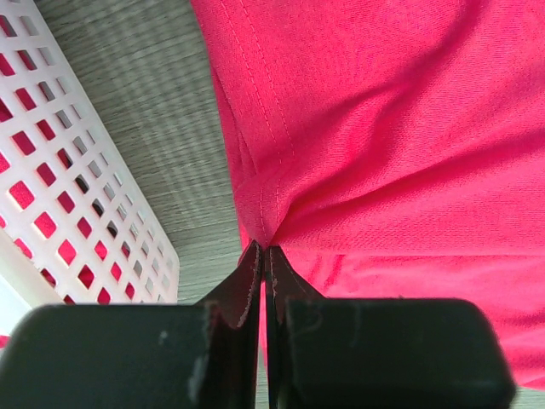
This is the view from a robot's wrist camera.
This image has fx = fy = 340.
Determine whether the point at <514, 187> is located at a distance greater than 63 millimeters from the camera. yep
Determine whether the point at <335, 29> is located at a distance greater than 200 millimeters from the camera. nope
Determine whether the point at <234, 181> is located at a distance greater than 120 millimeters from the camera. yep
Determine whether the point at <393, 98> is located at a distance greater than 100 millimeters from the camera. yep
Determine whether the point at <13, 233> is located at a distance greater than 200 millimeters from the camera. nope
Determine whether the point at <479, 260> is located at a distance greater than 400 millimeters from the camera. nope
